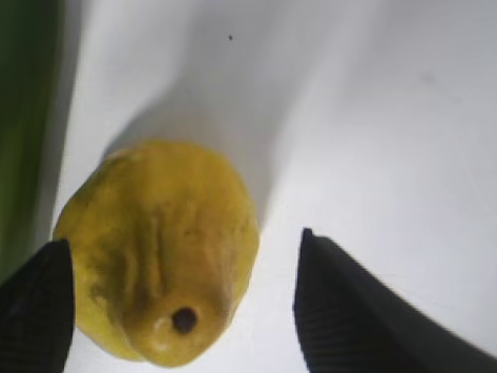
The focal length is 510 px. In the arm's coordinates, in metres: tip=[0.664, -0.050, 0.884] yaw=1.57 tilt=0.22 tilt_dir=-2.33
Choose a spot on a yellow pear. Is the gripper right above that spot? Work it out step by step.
Yellow pear: pixel (160, 229)
Spot straight below the gripper: (201, 214)
Error right in the picture ≈ -0.011 m
Error up in the picture ≈ -0.002 m
Picture right, in the arm's axes = (cos(yaw), sin(yaw)) = (cos(1.57), sin(1.57)) = (0.001, 1.000)
Picture up, in the arm's axes = (-sin(yaw), cos(yaw)) = (-1.000, 0.001)
Move = error right × picture right + error up × picture up = -0.011 × (0.001, 1.000) + (-0.002) × (-1.000, 0.001) = (0.002, -0.011) m
Goal = tip + move = (0.664, -0.050) + (0.002, -0.011) = (0.666, -0.061) m
Distance to move = √(0.002² + (-0.011)²) = 0.011 m
Lined up (within 0.02 m)? 0.011 < 0.02, so yes
